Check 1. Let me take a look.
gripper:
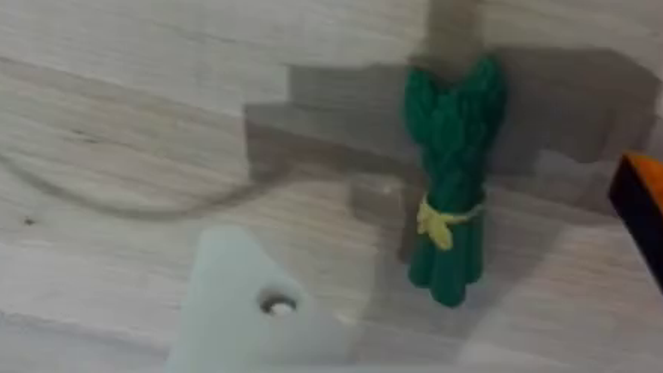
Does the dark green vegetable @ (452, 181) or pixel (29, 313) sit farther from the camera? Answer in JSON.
{"estimate": "pixel (29, 313)"}

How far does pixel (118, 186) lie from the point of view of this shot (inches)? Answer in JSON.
{"estimate_in": 8.5}

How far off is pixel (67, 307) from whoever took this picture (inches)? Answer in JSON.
{"estimate_in": 9.8}

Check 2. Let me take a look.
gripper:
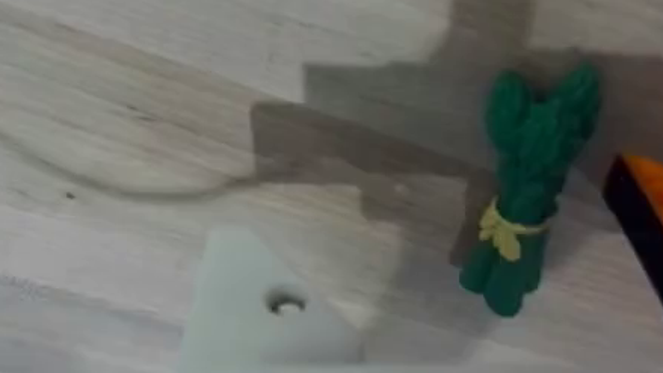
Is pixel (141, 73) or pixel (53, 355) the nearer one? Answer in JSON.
{"estimate": "pixel (141, 73)"}

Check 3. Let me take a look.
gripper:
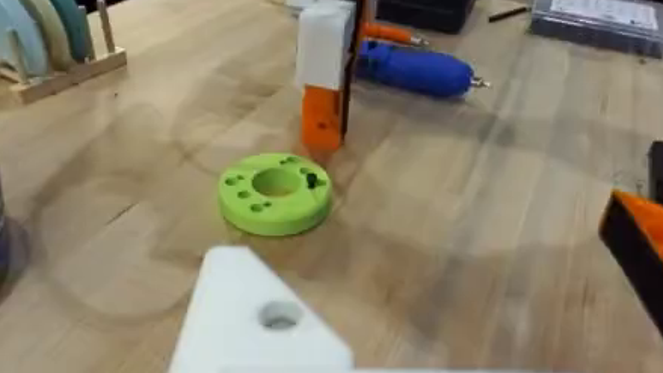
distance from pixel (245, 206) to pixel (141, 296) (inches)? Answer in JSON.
{"estimate_in": 3.8}

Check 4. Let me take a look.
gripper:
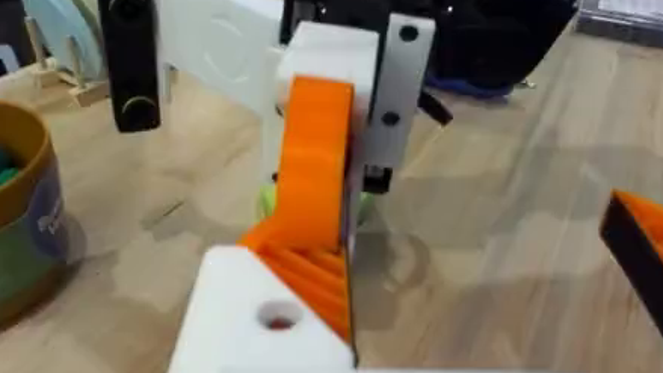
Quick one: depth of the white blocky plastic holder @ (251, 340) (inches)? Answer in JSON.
{"estimate_in": 3.9}

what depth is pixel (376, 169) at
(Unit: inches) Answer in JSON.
{"estimate_in": 10.6}

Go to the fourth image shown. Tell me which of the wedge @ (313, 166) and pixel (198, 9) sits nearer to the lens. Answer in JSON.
{"estimate": "wedge @ (313, 166)"}

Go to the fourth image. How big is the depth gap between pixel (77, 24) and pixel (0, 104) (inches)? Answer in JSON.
{"estimate_in": 6.0}

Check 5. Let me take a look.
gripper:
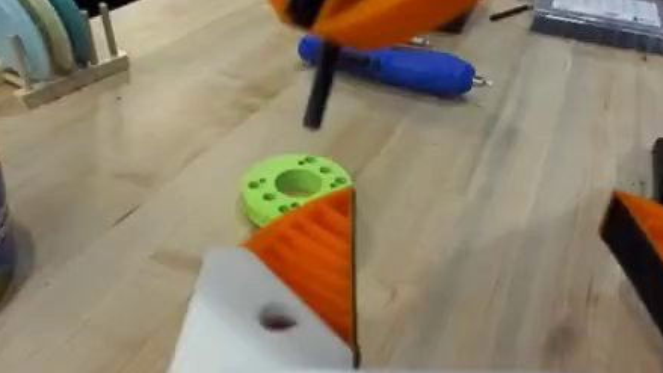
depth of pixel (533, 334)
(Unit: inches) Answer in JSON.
{"estimate_in": 13.9}

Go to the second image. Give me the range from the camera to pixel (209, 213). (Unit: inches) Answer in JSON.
{"estimate_in": 8.4}

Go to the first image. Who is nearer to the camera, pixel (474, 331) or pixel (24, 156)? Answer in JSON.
{"estimate": "pixel (24, 156)"}

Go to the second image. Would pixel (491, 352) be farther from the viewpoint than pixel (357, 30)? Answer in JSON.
{"estimate": true}

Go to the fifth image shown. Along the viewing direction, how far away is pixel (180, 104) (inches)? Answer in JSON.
{"estimate_in": 22.3}

